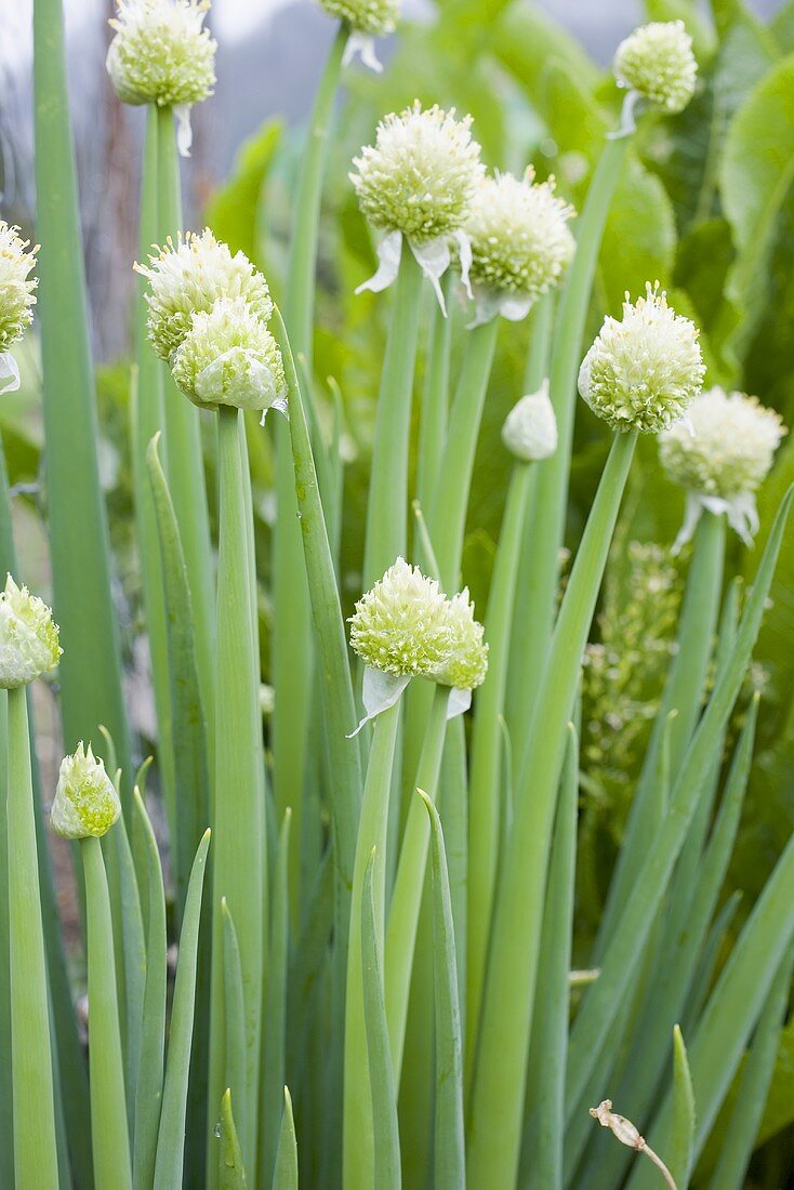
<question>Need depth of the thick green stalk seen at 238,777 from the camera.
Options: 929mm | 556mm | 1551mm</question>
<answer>556mm</answer>
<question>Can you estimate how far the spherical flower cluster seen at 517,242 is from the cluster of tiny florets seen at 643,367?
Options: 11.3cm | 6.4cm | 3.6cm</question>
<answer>11.3cm</answer>
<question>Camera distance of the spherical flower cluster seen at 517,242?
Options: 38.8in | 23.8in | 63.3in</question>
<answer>23.8in</answer>
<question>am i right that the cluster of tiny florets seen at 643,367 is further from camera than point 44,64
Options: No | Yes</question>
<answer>No</answer>
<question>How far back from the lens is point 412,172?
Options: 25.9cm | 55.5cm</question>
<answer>55.5cm</answer>
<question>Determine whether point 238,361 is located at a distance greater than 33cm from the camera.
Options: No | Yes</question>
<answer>Yes</answer>
